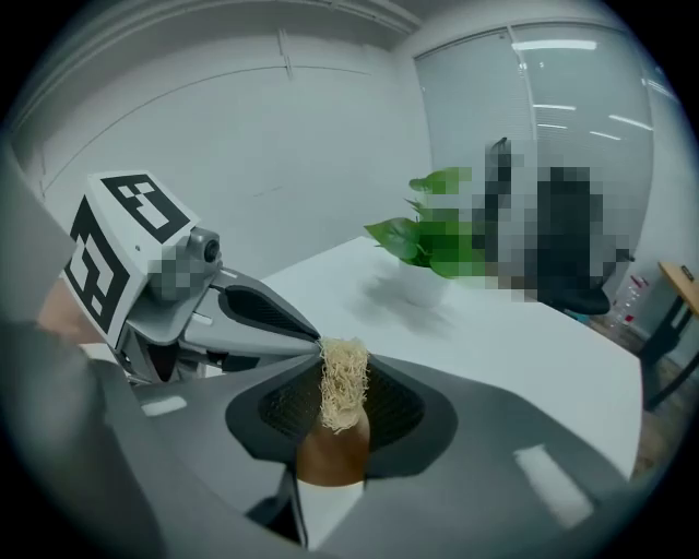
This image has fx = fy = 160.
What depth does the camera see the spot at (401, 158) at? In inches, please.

59.5 in

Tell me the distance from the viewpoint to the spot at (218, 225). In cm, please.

103.2 cm

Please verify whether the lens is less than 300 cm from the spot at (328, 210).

Yes

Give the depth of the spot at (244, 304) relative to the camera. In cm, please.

13.0 cm

